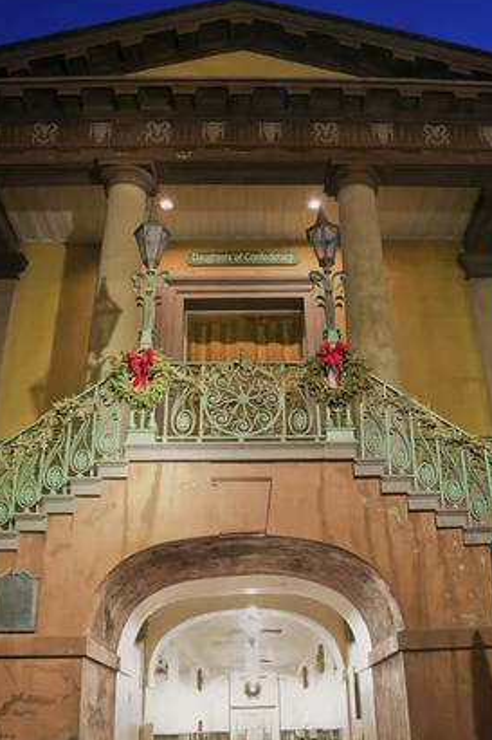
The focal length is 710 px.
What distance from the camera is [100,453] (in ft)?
28.2

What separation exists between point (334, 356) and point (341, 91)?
6.93m

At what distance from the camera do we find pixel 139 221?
12608 millimetres

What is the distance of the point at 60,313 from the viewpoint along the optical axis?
1530cm

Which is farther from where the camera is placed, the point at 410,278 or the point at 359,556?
the point at 410,278

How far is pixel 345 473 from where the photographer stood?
8188mm

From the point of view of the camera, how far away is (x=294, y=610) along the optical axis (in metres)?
14.1

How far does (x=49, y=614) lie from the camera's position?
24.9ft

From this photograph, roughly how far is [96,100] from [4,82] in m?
1.69

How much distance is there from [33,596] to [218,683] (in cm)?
2624

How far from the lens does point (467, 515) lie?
802 cm

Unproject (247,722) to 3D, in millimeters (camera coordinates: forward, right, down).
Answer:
(34749, 97, 17174)

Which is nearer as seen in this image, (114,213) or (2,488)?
(2,488)

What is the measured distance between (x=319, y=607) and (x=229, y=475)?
645 centimetres

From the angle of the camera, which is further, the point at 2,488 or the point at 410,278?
the point at 410,278

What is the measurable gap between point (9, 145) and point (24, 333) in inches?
150

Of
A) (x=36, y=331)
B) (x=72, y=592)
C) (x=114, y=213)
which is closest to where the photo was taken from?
(x=72, y=592)

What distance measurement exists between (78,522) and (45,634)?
1188mm

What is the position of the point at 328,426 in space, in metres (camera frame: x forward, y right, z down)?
(8.48, 0.99, 0.68)

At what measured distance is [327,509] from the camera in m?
8.01

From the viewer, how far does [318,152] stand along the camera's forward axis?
43.6 feet

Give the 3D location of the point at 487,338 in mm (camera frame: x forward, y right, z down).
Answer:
(14701, 5022, -657)

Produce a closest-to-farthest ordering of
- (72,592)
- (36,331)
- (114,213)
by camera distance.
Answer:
(72,592)
(114,213)
(36,331)
